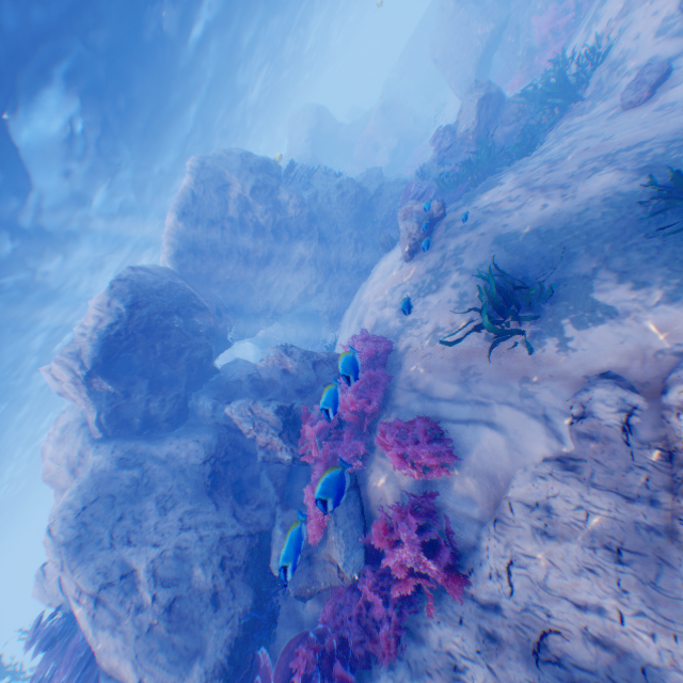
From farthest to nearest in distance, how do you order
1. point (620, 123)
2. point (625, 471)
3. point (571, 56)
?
1. point (571, 56)
2. point (620, 123)
3. point (625, 471)

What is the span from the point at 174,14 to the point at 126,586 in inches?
688

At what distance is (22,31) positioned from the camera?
7.84m

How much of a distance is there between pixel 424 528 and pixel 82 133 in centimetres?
1561

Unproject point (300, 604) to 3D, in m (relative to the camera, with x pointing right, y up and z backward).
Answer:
(-0.76, -4.89, -6.35)

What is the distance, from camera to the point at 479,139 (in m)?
13.4

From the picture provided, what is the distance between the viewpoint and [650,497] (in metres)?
4.21

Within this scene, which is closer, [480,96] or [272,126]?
[480,96]

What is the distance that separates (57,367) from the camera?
8.91 meters

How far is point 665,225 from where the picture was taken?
540cm

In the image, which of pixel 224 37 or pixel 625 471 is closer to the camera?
pixel 625 471

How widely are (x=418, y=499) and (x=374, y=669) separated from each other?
7.86ft

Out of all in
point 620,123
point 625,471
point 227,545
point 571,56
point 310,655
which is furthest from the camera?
point 571,56

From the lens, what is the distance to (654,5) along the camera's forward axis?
886cm

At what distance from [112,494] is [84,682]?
141 inches

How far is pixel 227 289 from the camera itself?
50.3 feet

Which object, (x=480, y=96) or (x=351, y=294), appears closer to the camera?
(x=480, y=96)

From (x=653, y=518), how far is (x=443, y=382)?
10.5 feet

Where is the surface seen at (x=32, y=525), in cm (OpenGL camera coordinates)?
(-5550, -3307, -6134)

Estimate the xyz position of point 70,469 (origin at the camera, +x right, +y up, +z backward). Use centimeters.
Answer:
(-729, -344, -920)

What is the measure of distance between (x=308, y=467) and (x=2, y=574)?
95095 mm

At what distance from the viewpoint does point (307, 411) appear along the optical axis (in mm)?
8227

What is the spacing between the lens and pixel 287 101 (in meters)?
38.9
